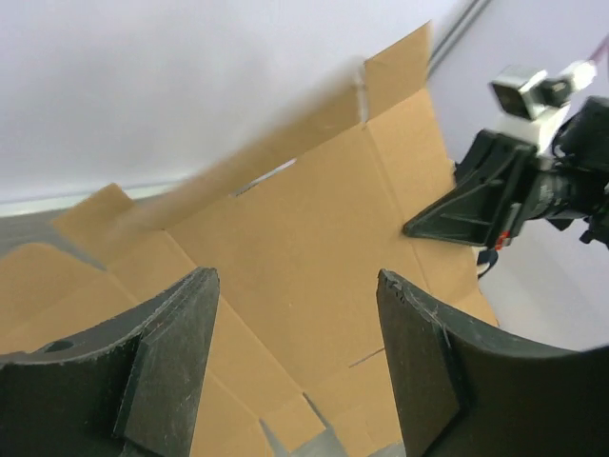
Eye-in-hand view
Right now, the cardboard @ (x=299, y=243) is 7.3 in from the gripper tips.
